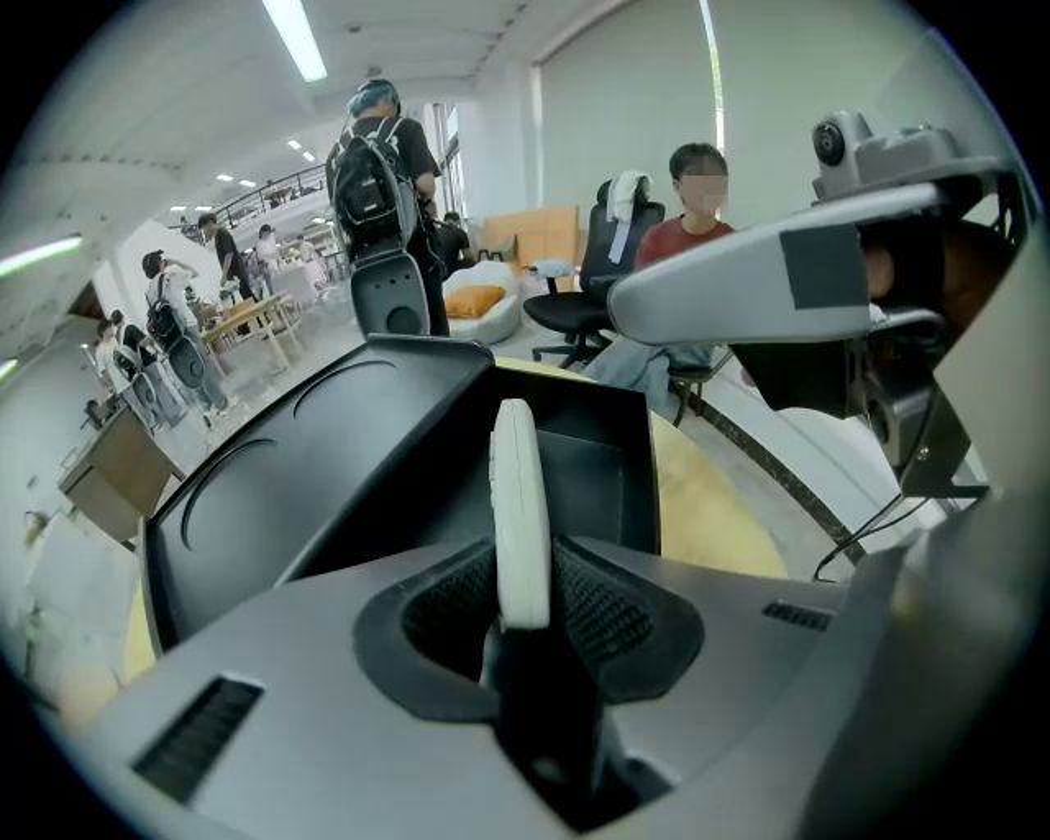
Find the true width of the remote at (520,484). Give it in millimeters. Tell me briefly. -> The breadth of the remote at (520,484) is about 20 mm.
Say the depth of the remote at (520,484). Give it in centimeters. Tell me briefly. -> The remote at (520,484) lies at roughly 9.6 cm from the camera.
